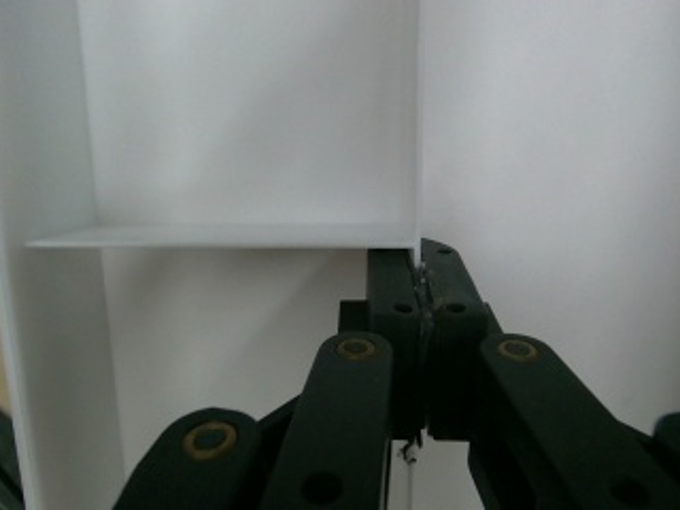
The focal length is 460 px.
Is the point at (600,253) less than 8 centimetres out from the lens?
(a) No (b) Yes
a
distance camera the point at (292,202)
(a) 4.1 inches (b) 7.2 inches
b
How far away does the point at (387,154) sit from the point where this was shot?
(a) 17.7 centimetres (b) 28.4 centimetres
a
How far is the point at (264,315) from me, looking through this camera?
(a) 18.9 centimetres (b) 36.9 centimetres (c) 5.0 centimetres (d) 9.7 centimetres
a
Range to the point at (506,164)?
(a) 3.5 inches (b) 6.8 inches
b
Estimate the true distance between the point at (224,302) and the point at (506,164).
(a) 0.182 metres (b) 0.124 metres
b
